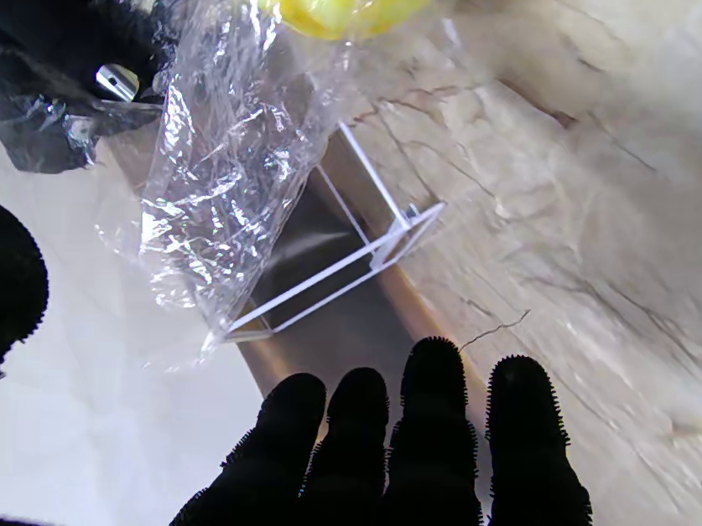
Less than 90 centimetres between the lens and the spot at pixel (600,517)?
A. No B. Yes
B
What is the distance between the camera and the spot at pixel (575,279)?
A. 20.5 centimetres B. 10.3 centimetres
A
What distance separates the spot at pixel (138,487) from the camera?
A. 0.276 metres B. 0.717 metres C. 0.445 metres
C
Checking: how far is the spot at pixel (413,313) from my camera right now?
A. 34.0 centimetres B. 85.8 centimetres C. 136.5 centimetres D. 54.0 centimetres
D
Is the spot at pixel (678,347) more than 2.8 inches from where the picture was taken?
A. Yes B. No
A
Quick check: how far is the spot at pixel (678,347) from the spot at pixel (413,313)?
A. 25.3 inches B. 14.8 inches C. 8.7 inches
B
